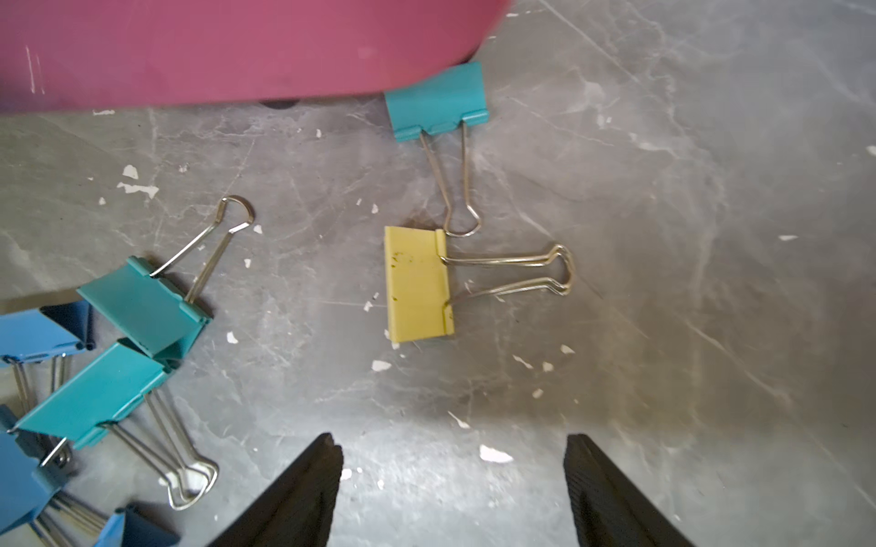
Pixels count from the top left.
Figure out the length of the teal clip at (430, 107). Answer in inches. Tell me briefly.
From one end to the other, the teal clip at (430, 107) is roughly 2.0 in.
